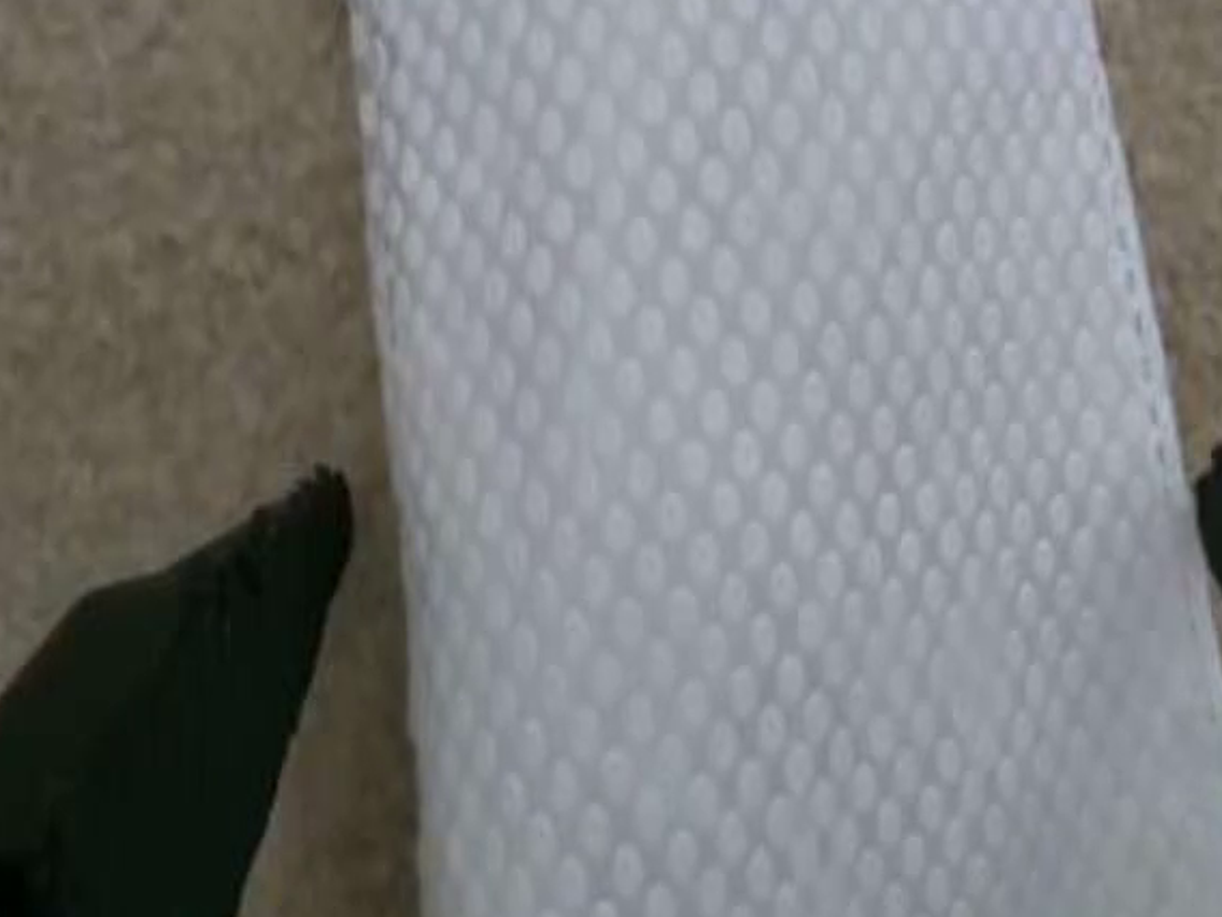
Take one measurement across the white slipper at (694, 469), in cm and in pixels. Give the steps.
True size ≈ 10.1 cm
Edge pixels: (396, 494), (1175, 430)
Size in pixels = √((1175 - 396)² + (494 - 430)²) = 782 px
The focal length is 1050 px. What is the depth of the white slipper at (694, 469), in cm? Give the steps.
Distance = focal length · true size / size in pixels = 1050 · 10.1 / 782 = 13.6 cm
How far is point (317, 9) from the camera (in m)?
0.13
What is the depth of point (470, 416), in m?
0.12
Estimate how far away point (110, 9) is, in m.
0.12
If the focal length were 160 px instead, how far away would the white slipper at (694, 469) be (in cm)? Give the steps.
Distance = focal length · true size / size in pixels = 160 · 10.1 / 782 = 2.1 cm
